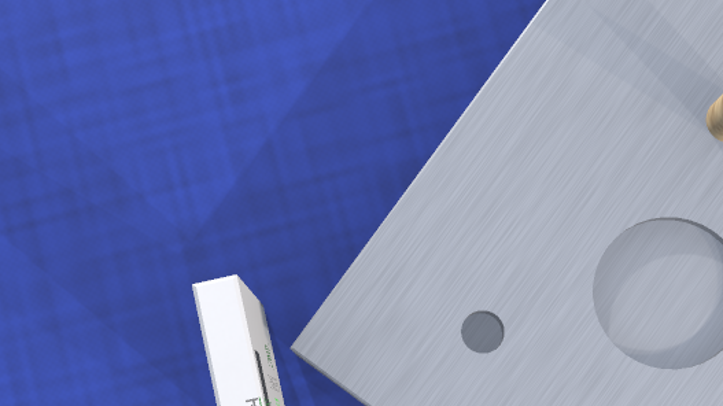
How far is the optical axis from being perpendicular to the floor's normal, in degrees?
80 degrees
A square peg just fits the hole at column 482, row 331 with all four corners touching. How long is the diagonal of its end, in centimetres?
0.9 centimetres
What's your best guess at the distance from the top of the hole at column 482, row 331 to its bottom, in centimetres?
0.6 centimetres
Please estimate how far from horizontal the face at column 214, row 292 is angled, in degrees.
0 degrees
